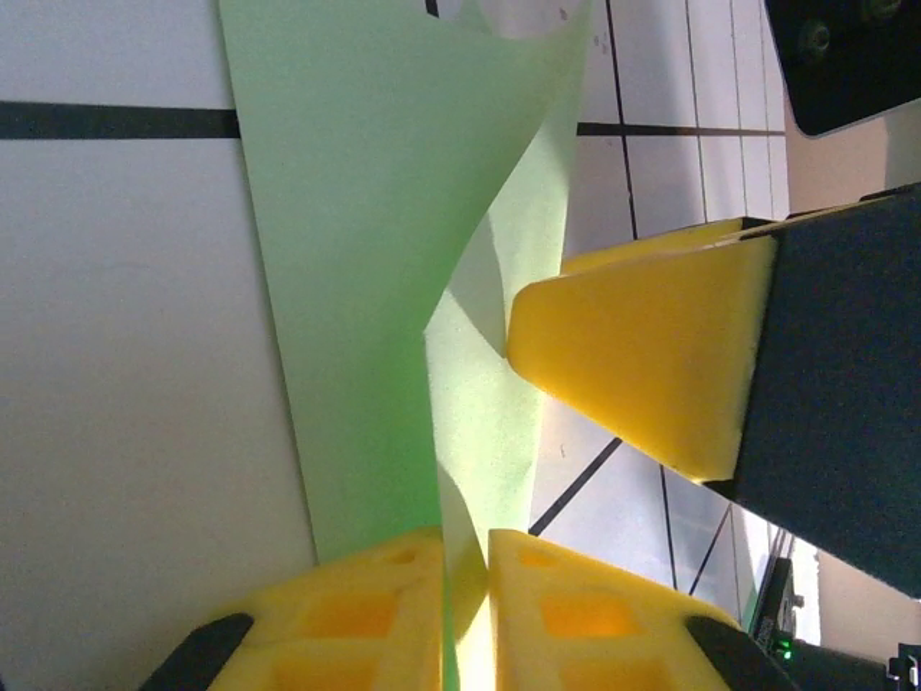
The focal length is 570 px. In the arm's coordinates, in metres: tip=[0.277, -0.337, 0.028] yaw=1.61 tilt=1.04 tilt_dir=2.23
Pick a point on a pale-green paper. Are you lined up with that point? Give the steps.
Pale-green paper: at (360, 259)
Going straight down, the gripper lands at: (388, 538)
Gap right in the image ~ -0.008 m
Gap up in the image ~ 0.050 m
Image right, in the arm's axes = (cos(yaw), sin(yaw)) = (cos(1.61), sin(1.61)) = (-0.039, 0.999)
Image up, in the arm's axes = (-sin(yaw), cos(yaw)) = (-0.999, -0.039)
Move = gap right * image right + gap up * image up = -0.008 * (-0.039, 0.999) + 0.050 * (-0.999, -0.039) = (-0.050, -0.010) m
Target = tip + move = (0.277, -0.337) + (-0.050, -0.010) = (0.227, -0.347) m
Distance to move = sqrt((-0.050)**2 + (-0.010)**2) = 0.051 m
Lined up (within 0.02 m)? 0.051 >= 0.02, so no
